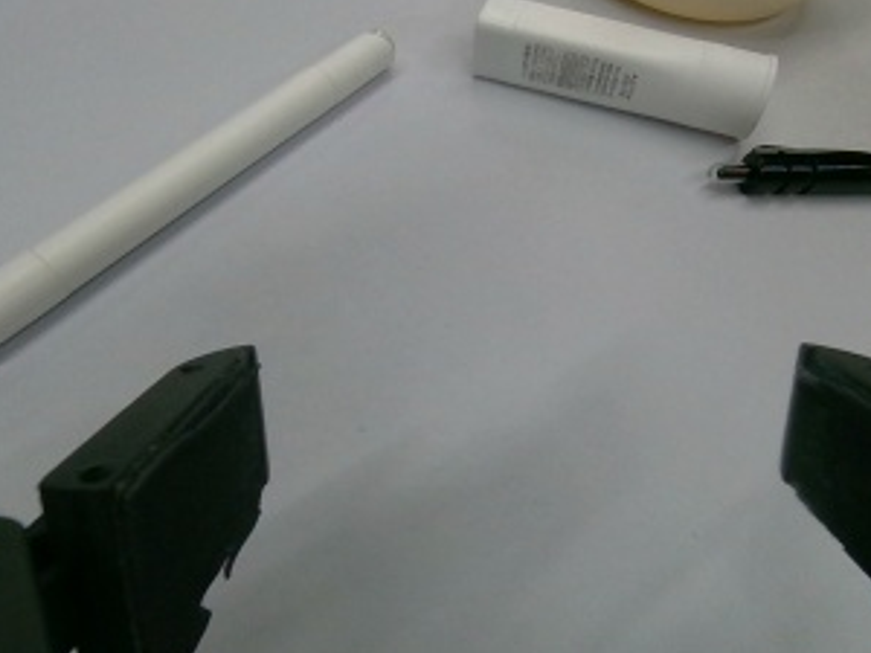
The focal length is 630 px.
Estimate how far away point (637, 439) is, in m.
0.141
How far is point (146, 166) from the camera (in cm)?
17.2
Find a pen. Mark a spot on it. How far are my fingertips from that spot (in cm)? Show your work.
Where the fingertips would meet: at (510, 381), depth: about 11.4 cm
Pen: at (27, 288), depth: about 13.6 cm
Ahead = object depth - fingertip depth = 13.6 - 11.4 = 2.2 cm
Right of the fingertips: about -10.3 cm
Down from the fingertips: about -1.9 cm
Total distance = sqrt(ahead^2 + right^2 + down^2) = sqrt(2.2^2 + (-10.3)^2 + (-1.9)^2) = 10.7 cm
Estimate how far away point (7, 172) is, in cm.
16.7
